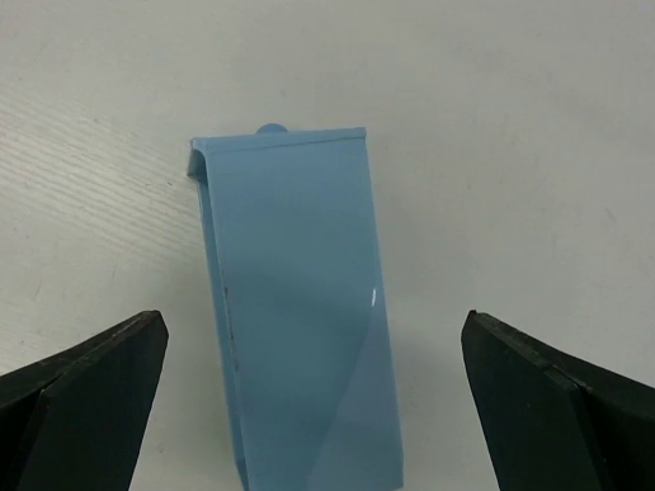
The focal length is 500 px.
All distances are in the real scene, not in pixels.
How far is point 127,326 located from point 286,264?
0.278ft

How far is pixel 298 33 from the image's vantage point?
28.4 centimetres

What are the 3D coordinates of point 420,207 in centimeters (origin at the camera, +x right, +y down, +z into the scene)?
(5.6, -2.3, 30.4)

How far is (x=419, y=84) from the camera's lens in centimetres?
30.4

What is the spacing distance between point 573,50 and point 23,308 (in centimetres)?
36.6

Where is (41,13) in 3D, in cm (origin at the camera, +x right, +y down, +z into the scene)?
(-14.5, -11.8, 24.7)

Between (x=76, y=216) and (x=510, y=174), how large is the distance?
25.6 centimetres

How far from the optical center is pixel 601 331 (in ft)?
1.112

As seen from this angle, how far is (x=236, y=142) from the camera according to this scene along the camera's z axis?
19.8cm

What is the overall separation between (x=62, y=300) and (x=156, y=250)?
0.053 m

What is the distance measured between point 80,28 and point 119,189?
85 mm

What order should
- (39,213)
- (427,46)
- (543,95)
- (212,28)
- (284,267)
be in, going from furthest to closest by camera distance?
1. (543,95)
2. (427,46)
3. (212,28)
4. (39,213)
5. (284,267)

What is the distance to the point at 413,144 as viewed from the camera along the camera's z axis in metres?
0.303

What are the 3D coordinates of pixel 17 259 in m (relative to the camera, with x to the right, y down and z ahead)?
(-0.155, 0.007, 0.242)

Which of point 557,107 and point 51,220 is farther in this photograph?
point 557,107

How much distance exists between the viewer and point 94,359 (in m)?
0.102

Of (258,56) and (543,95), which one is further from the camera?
(543,95)

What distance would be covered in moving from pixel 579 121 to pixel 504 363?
10.92 inches

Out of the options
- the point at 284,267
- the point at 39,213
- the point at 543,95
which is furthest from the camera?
the point at 543,95

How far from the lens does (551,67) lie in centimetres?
33.1

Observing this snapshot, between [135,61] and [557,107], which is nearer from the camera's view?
[135,61]

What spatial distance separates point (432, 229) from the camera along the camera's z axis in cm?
30.6

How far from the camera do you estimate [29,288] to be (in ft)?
0.799
